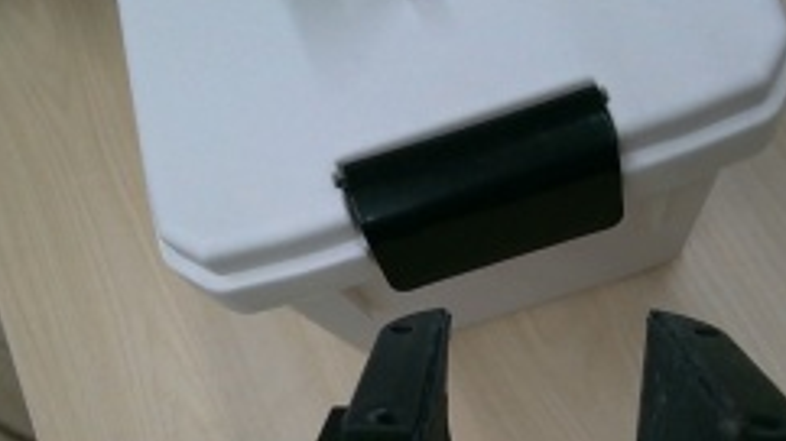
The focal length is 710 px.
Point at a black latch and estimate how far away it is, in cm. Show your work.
Position in the image: (466, 199)
Opposite edges: (365, 231), (618, 150)
Apparent span = sqrt((618 - 365)^2 + (231 - 150)^2) = 266 px
Real span ≈ 6.6 cm
Depth = focal length * real span / apparent span = 710 * 6.6 / 266 = 17.6 cm
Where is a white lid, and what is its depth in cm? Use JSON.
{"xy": [303, 63], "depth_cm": 18.9}
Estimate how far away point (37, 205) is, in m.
0.36
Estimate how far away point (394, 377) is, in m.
0.09
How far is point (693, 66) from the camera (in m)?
0.18
